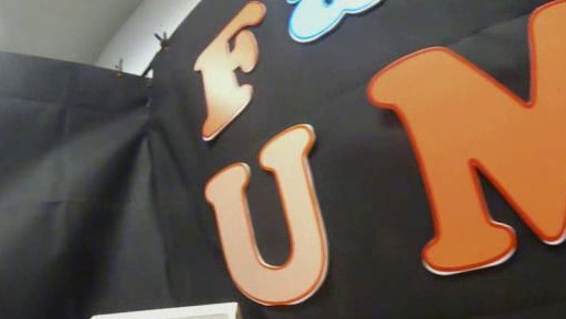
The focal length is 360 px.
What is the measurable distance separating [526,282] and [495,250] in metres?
0.060

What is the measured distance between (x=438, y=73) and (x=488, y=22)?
0.112 meters

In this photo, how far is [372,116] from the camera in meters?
0.464

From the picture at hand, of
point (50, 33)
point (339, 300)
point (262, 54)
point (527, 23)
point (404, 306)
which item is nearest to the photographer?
point (527, 23)

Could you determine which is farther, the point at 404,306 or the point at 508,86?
the point at 404,306

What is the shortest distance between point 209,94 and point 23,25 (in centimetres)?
168.7

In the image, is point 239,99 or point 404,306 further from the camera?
point 239,99

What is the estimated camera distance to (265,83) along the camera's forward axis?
2.099ft

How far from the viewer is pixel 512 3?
33.7cm

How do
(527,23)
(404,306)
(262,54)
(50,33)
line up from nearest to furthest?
1. (527,23)
2. (404,306)
3. (262,54)
4. (50,33)

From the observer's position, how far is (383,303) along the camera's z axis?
0.420 meters

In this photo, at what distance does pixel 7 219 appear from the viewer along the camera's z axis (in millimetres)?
681

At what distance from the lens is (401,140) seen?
43.0cm

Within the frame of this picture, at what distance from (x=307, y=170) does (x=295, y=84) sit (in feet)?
0.564

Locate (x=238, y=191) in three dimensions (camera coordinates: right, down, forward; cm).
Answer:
(-8.5, 6.7, 65.2)

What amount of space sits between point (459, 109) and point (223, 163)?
1.536 ft

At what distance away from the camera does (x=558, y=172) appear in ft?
0.953

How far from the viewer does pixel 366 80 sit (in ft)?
1.568

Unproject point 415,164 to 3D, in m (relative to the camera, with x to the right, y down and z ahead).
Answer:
(0.165, 0.004, 0.413)

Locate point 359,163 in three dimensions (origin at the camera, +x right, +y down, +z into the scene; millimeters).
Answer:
(104, 5, 468)

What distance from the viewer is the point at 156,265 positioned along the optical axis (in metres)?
0.895

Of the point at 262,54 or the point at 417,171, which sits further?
the point at 262,54

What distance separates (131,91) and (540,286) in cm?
123.8
